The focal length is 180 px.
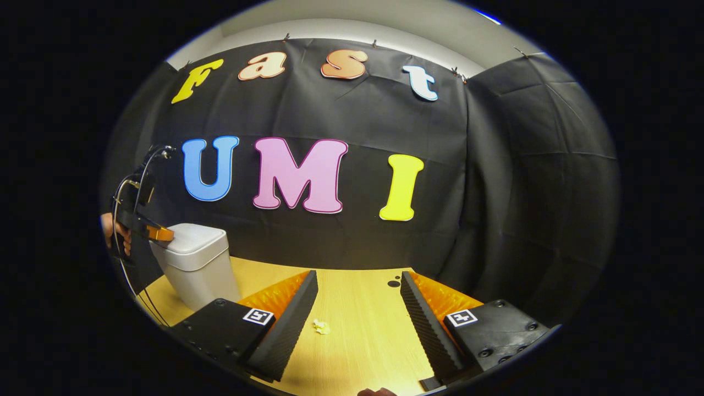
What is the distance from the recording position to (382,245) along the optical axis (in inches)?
31.49

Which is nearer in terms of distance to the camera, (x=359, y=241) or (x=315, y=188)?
(x=315, y=188)

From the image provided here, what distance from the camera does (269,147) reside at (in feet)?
1.991

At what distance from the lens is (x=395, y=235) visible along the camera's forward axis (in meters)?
0.797

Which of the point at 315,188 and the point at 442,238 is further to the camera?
the point at 442,238

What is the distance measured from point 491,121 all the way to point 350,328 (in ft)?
3.986

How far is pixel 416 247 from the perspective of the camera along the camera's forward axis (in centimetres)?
84.0

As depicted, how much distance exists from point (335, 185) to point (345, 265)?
0.432 m

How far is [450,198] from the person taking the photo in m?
0.820

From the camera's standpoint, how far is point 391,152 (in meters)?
0.711

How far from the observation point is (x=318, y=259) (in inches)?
30.07

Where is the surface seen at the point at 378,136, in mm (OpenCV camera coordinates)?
(102, -317, 688)

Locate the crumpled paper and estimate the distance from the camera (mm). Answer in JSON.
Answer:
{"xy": [321, 326], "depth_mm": 391}

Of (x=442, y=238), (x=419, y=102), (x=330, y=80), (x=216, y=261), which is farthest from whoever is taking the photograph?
(x=442, y=238)

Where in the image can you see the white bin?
(196, 264)

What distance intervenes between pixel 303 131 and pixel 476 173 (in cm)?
84.9

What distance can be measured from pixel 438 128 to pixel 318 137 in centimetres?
58.8

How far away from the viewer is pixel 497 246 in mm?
590

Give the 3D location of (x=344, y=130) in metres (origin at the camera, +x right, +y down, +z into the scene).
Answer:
(-0.038, -0.331, 0.656)
